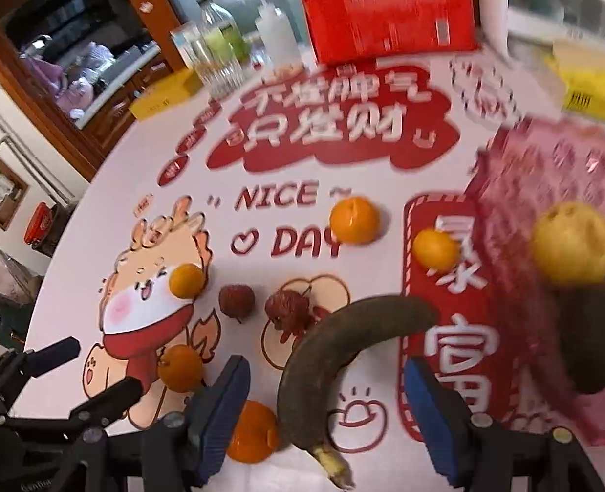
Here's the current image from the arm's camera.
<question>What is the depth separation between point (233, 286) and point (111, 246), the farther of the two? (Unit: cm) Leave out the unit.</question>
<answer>13.5</answer>
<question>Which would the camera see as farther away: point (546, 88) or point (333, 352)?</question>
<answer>point (546, 88)</answer>
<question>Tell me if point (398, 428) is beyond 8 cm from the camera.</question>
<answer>yes</answer>
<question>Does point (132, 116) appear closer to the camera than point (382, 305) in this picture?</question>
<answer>no</answer>
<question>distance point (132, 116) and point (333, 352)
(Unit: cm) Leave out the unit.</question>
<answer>168.7</answer>
